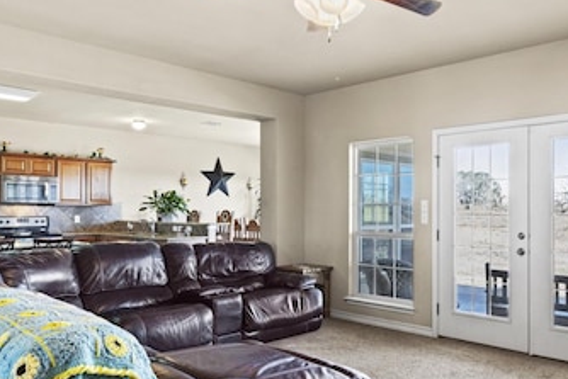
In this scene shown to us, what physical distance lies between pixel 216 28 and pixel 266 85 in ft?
6.21

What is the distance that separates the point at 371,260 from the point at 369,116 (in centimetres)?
165

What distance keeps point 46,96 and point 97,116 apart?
1.46m

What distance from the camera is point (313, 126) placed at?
644 cm

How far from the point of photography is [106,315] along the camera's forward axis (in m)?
4.32

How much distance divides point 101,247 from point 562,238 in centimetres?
407

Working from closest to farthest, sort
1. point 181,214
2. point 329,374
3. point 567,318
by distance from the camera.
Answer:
point 329,374
point 567,318
point 181,214

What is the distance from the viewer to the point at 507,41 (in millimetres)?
4242

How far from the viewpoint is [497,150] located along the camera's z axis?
4610 millimetres

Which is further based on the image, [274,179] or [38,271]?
[274,179]

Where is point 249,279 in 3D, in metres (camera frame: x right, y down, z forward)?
(-0.35, 0.96, 5.46)

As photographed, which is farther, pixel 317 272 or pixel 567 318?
pixel 317 272

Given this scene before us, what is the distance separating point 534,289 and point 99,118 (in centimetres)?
683

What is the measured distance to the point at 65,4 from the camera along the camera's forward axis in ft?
12.8

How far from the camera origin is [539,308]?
4.19m

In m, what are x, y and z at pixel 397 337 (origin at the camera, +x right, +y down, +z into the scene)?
(1.16, 1.51, 5.02)

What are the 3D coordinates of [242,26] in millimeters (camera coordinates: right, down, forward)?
(-305, -1281, 4173)

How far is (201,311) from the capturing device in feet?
14.8

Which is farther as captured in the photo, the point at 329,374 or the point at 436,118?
the point at 436,118

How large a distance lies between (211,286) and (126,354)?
11.6 ft

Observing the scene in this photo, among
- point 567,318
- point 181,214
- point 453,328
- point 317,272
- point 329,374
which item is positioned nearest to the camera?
point 329,374

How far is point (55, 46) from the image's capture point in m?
4.59

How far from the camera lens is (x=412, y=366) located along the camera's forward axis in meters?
4.04
